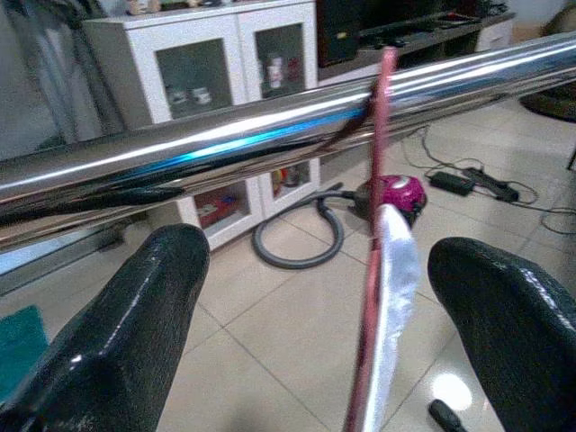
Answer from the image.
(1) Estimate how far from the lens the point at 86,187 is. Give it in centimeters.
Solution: 10.9 centimeters
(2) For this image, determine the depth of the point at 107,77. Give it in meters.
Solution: 1.086 meters
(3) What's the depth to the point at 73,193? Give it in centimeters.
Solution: 10.8 centimeters
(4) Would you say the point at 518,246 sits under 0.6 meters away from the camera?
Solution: nope
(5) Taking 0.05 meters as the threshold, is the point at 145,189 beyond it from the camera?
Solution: yep
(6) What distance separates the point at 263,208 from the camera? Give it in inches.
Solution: 55.8 inches
